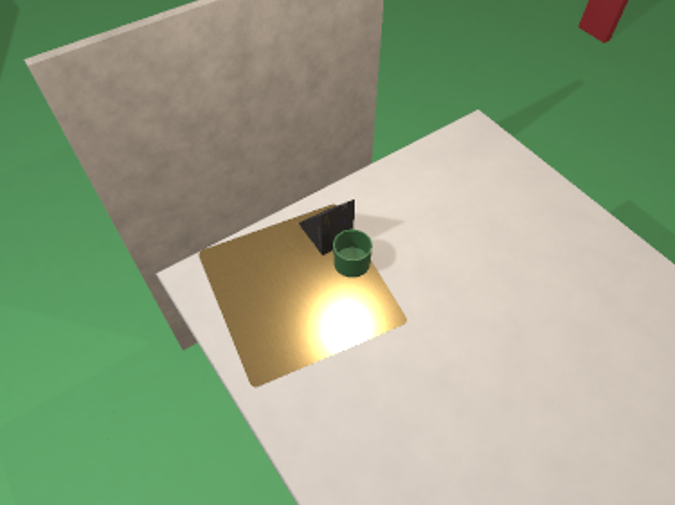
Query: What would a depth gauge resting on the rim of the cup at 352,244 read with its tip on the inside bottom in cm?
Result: 4.5
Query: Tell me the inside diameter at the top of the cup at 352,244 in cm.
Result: 5.7
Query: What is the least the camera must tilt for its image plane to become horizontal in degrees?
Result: 36
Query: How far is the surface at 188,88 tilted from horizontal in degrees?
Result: 90
